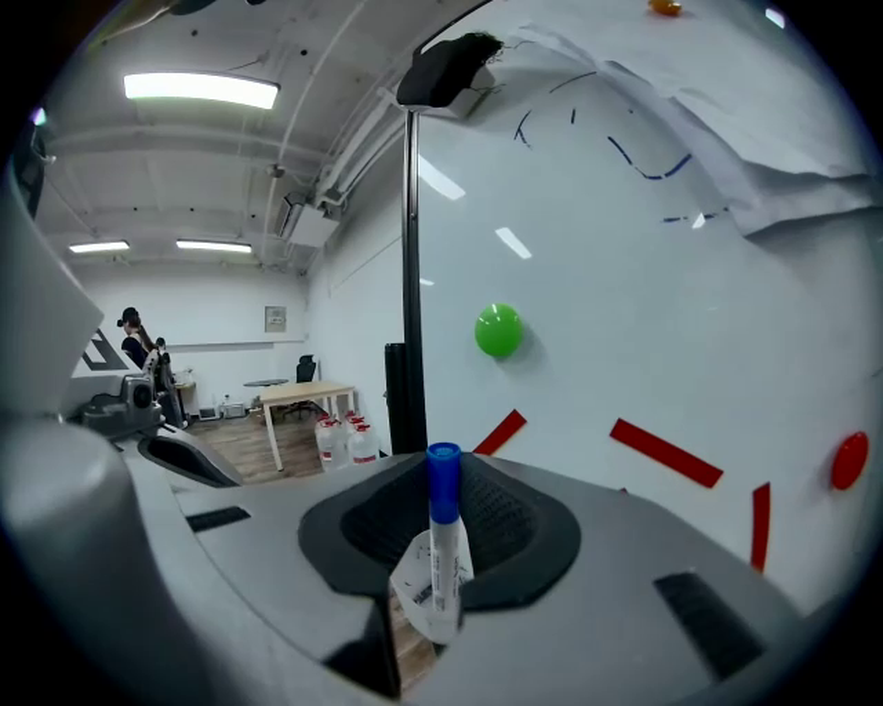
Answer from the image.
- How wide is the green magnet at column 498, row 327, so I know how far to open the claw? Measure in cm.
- I'd estimate 2.6 centimeters.
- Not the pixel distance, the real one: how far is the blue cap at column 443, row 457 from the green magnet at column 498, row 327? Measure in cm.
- Roughly 7.4 centimeters.
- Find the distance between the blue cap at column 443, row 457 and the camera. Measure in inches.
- The blue cap at column 443, row 457 sits about 3.9 inches away.
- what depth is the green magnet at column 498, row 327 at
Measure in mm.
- Maybe 109 millimeters.
